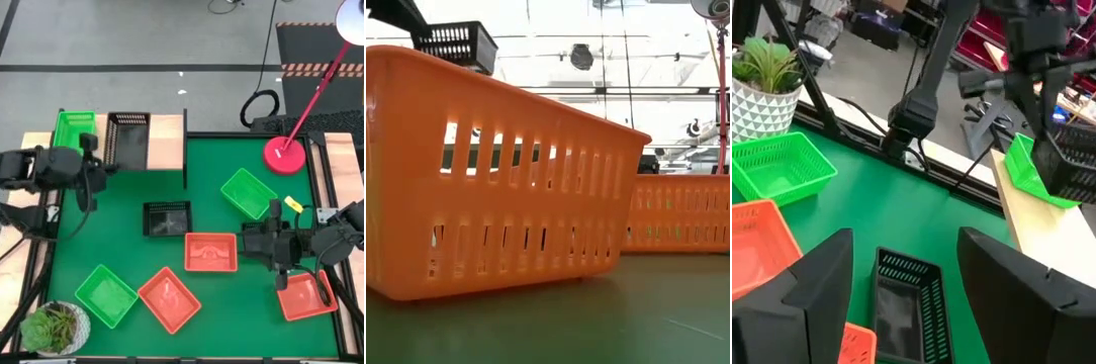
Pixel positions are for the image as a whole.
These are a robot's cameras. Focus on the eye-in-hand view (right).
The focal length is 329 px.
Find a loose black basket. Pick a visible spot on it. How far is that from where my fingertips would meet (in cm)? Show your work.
Where the fingertips would meet: at (905, 241), depth ≈ 10.9 cm
Loose black basket: at (907, 294), depth ≈ 50.0 cm
Ahead = object depth − fingertip depth = 50.0 − 10.9 = 39.1 cm
Right of the fingertips ≈ 4.1 cm
Down from the fingertips ≈ 14.8 cm
Straight-line distance = √(ahead² + right² + down²) = √(39.1² + 4.1² + 14.8²) = 42.0 cm
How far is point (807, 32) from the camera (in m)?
2.900
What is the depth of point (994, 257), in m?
0.082
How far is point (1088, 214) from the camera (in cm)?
315.8
